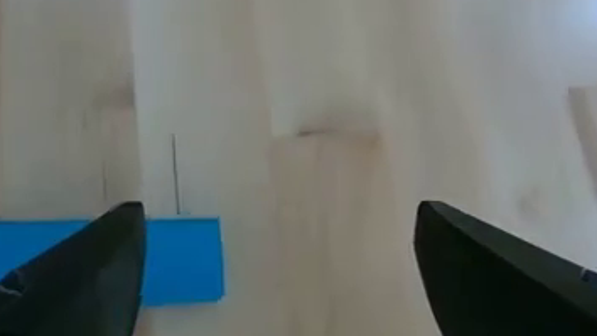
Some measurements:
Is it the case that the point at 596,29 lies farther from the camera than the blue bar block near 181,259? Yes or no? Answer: Yes
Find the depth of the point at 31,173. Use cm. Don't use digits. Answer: Seventeen centimetres
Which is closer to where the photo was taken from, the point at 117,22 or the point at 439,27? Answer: The point at 117,22
